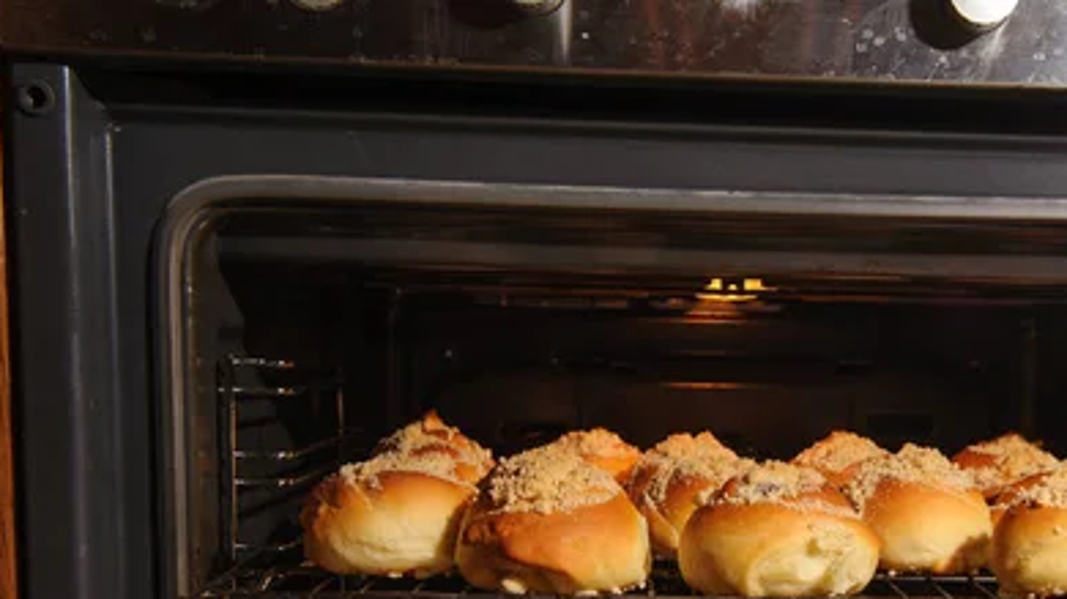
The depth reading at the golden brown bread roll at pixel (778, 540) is 72.0 cm.
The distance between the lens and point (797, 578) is 72.4 cm.
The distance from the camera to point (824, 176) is 71.3 cm.
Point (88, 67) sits 68.8 cm from the camera.
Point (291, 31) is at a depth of 68.1 cm.
